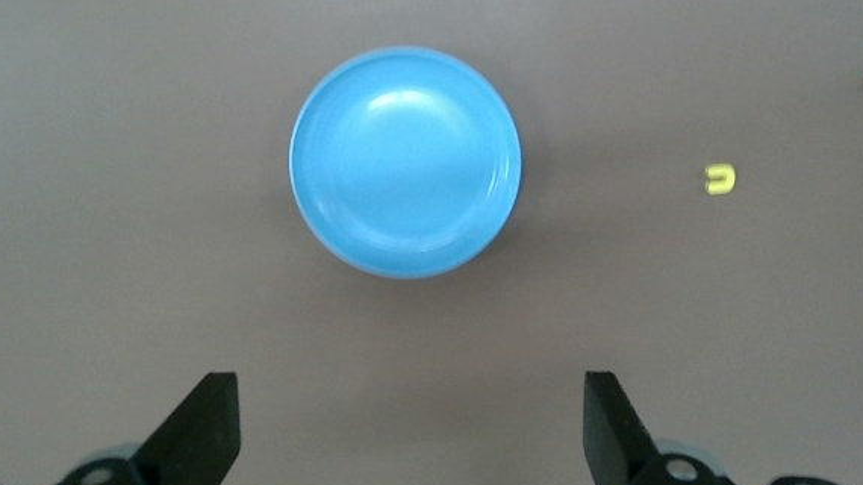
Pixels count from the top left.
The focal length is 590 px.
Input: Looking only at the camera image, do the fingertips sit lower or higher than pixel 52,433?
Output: higher
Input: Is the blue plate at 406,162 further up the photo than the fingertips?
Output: yes
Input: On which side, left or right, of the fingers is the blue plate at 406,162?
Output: left
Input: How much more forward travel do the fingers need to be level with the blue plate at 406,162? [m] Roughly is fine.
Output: 0.36 m
